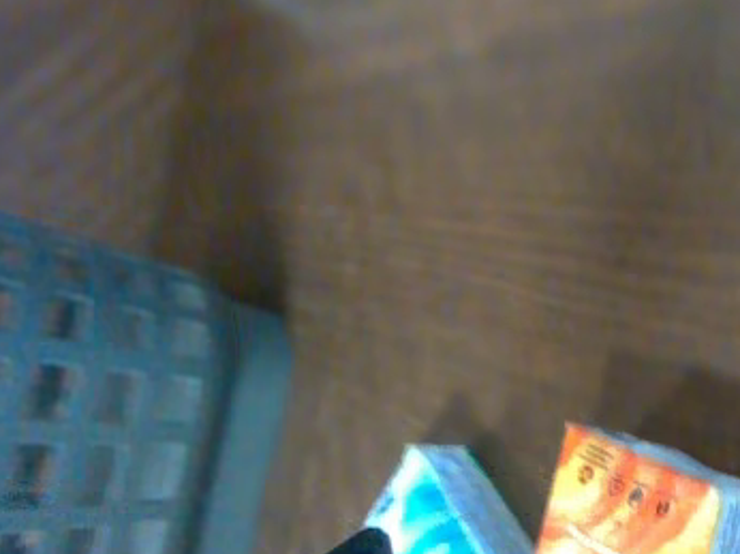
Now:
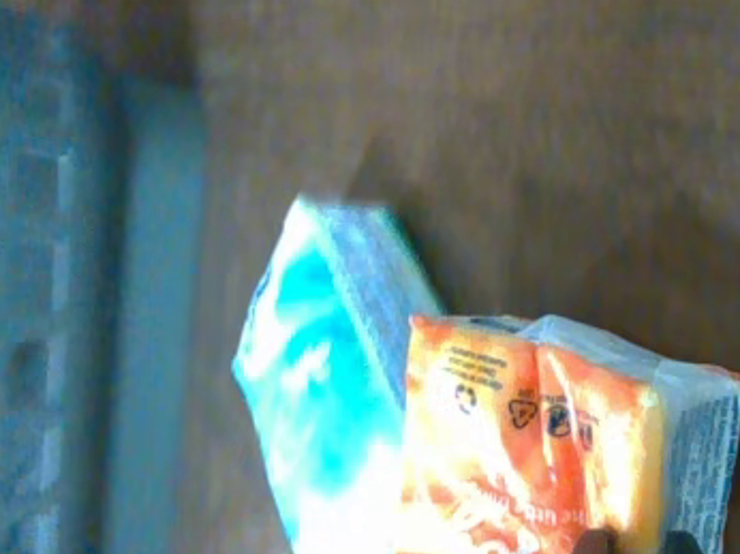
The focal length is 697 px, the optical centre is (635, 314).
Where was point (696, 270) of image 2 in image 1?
hidden
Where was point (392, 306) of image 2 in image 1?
[485, 514]
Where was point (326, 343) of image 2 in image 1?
[443, 544]
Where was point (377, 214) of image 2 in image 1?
[463, 451]
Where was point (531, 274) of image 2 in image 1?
hidden
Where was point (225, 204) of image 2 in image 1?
[307, 413]
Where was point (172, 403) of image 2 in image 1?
out of view
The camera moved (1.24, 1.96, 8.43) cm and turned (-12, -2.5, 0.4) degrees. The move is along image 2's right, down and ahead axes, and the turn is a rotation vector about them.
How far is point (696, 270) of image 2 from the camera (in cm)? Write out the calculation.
Same point in image 1: hidden, so can't triangulate
Depth by eye ~ 11.0 cm
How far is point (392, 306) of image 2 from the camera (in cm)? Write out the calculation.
Same point in image 1: (485, 514)
Lens distortion: small
With the camera's turn undone = (485, 514) rotated by (12, 2.5, -0.4) degrees = (522, 363)
Disparity in x = 522 - 392 = 130 px
Pixels from centre = 522 - 635 = -113 px
Depth = (focal length * move right - pixels from centre * move ahead) / disparity = (697 * 1.24 - (-113) * 8.43) / 130 = (864.28 - (-952.59)) / 130 = 1816.87 / 130 = 14.0 cm
